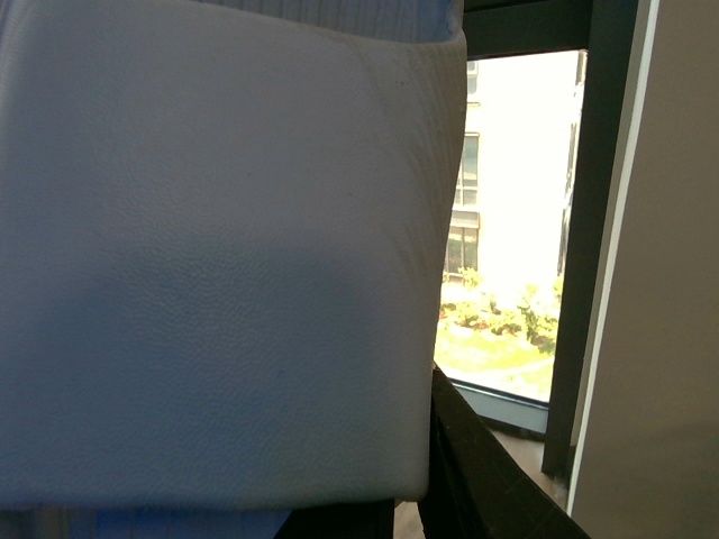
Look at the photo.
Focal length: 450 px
pixel (274, 42) depth estimate (inches): 3
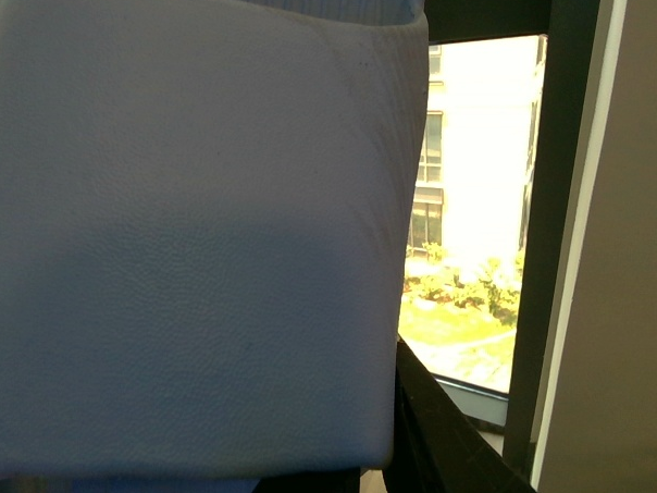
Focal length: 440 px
pixel (366, 408) depth estimate (inches): 3
